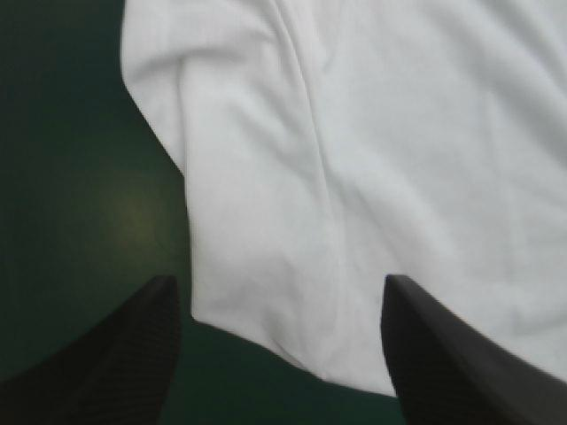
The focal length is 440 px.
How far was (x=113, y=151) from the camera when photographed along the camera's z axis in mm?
239

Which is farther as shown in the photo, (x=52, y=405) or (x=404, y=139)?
(x=404, y=139)

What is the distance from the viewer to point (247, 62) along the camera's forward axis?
0.751 feet

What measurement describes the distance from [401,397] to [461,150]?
158mm

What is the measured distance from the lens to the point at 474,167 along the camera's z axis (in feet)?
0.757

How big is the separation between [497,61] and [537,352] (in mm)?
159

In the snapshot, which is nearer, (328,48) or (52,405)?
(52,405)

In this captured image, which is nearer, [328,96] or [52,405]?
[52,405]

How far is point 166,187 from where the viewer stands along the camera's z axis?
240mm

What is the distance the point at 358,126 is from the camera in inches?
9.05

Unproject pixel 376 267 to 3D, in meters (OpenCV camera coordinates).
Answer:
(0.051, 0.041, 0.230)

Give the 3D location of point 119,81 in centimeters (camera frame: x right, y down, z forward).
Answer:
(-8.5, -5.8, 23.4)

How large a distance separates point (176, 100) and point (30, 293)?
0.455ft

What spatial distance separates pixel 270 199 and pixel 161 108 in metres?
0.075

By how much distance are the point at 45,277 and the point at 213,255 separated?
9.8 cm

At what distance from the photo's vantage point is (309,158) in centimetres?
23.3

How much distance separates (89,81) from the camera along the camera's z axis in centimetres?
23.4

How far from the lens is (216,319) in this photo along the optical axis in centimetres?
24.0

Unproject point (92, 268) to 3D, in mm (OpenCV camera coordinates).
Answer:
(-105, 44, 247)

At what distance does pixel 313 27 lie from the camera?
226 millimetres
